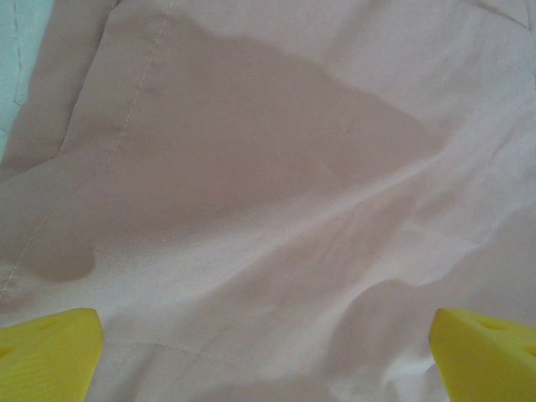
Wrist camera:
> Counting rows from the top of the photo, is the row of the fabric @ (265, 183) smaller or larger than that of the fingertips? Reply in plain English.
The row number is smaller for the fabric @ (265, 183).
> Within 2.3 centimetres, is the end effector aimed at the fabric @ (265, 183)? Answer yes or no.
Yes
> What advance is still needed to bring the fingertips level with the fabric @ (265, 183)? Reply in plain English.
7.9 centimetres.
